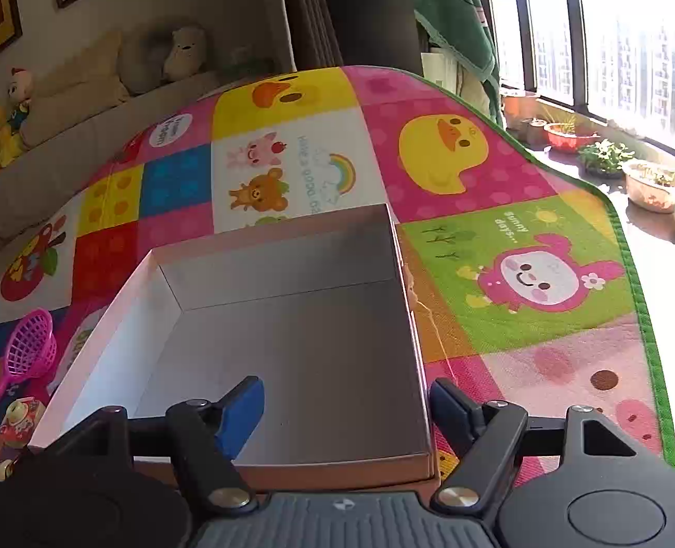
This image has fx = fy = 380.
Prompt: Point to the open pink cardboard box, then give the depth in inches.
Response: <90, 361>, 7 inches

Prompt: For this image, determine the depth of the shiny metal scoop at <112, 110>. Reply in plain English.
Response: This image doesn't seem to have a shiny metal scoop in it.

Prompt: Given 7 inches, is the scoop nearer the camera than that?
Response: nope

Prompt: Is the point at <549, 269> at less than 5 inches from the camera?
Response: nope

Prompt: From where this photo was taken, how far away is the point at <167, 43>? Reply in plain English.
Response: Looks like 41 inches.

